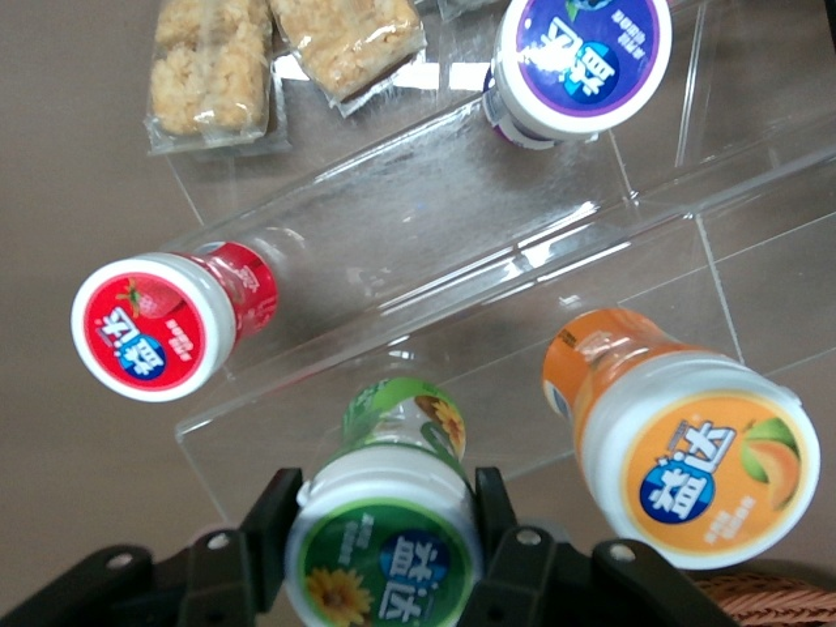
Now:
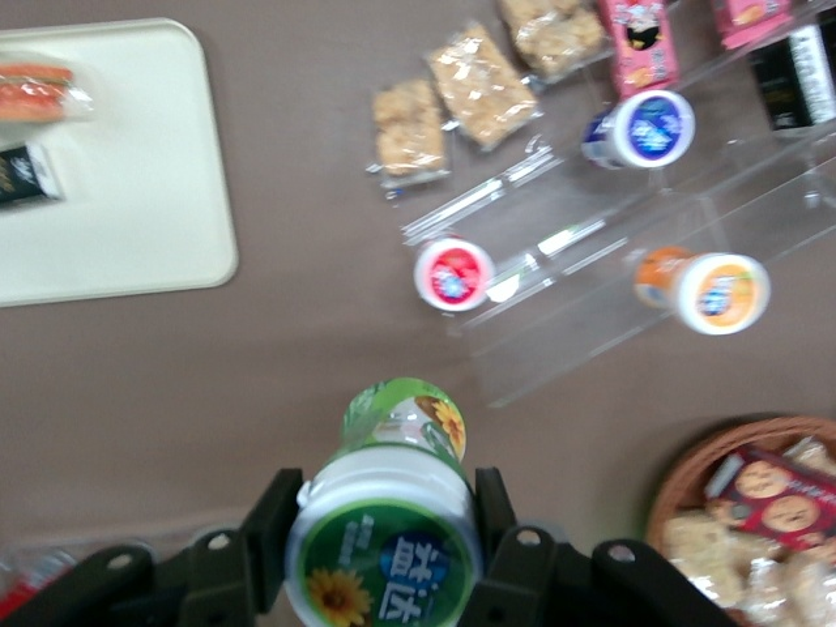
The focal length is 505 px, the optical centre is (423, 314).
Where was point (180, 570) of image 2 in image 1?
on the gripper
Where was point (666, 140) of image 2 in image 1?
[612, 69]
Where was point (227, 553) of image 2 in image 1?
on the gripper
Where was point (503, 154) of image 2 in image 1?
[384, 119]
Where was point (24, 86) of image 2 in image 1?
out of view
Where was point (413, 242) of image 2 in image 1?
hidden
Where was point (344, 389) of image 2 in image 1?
[132, 460]
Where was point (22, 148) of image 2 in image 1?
out of view
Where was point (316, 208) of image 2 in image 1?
[89, 182]
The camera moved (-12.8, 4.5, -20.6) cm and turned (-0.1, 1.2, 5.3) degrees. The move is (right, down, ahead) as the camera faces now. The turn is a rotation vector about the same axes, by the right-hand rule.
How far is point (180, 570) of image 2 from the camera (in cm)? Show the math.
Same point in image 1: it moves with the camera, so can't triangulate
Depth by eye ≈ 9.7 cm
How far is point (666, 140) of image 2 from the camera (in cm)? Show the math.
Same point in image 1: (612, 69)
Lens distortion: small
Without the rotation = (612, 69) rotated by (0.1, -1.2, -5.3) degrees = (577, 54)
Shift in x = 577 - 666 = -89 px
Pixels from centre = 577 - 423 = 154 px
Depth = (focal length × move right - pixels from centre × move ahead) / shift = (505 × (-12.8) - 154 × (-20.6)) / (-89) = (-6464 - (-3172.4)) / (-89) = -3291.6 / (-89) = 37.0 cm
